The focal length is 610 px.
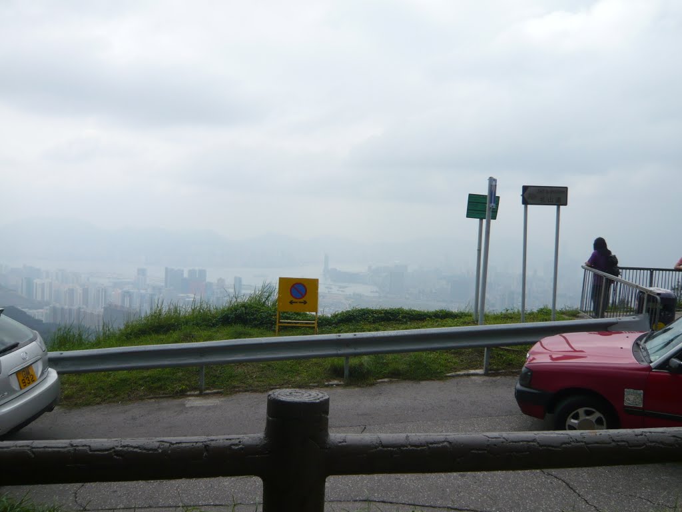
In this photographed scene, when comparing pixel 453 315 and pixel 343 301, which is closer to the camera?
pixel 453 315

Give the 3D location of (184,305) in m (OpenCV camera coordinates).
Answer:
(-3.10, 0.97, 12.19)

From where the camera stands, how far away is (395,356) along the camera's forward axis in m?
9.24

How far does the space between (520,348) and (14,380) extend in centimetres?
701

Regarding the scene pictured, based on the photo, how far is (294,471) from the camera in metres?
1.93

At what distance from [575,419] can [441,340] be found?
2.77 meters

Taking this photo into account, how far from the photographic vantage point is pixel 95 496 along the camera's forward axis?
4.79 metres

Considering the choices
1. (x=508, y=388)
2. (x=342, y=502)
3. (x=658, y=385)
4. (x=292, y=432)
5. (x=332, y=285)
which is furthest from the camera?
(x=332, y=285)

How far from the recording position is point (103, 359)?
26.1 feet

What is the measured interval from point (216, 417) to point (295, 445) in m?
5.25

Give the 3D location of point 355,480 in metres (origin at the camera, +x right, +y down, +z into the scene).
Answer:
(0.12, 1.80, 4.92)

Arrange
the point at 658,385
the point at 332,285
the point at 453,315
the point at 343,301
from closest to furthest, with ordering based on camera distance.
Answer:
1. the point at 658,385
2. the point at 453,315
3. the point at 343,301
4. the point at 332,285

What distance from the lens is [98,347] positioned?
33.3ft

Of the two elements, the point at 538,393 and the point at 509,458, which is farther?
the point at 538,393

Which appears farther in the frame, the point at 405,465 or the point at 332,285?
the point at 332,285

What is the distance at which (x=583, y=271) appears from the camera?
43.0 feet

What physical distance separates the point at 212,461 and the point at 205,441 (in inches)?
3.0

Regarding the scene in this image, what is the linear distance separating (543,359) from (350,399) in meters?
2.43

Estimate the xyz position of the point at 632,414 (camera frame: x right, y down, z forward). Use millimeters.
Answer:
(2623, 1424, 5523)

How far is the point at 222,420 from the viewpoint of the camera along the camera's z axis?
673 centimetres

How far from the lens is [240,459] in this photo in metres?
1.95

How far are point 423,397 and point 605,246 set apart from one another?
7462 millimetres

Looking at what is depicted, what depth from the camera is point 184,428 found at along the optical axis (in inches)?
257
